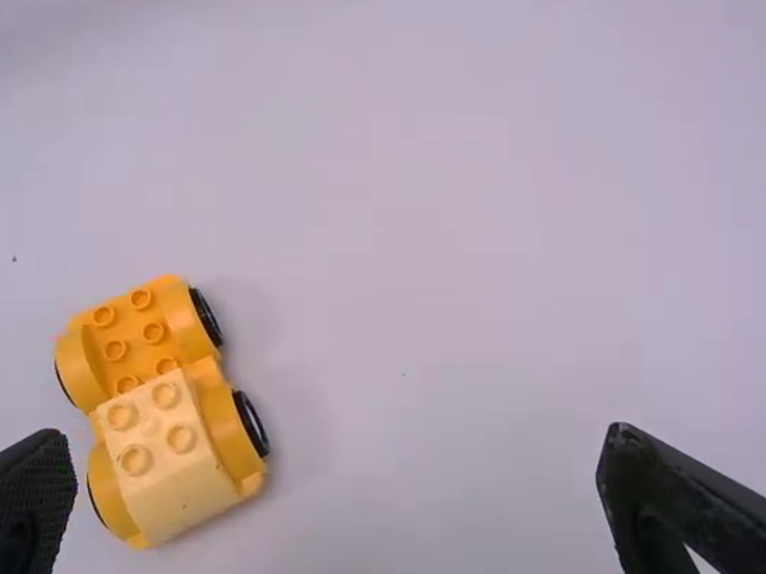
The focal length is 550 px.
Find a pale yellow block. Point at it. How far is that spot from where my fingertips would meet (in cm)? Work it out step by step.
Where the fingertips would meet: at (334, 458), depth ≈ 9.5 cm
Pale yellow block: at (175, 481), depth ≈ 17.5 cm
Ahead = object depth - fingertip depth = 17.5 - 9.5 = 8.0 cm
Right of the fingertips ≈ -5.0 cm
Down from the fingertips ≈ 3.7 cm
Total distance = √(ahead² + right² + down²) = √(8.0² + (-5.0)² + 3.7²) = 10.1 cm
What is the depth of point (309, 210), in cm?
26.2
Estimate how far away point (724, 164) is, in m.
0.26
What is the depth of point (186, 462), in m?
0.18
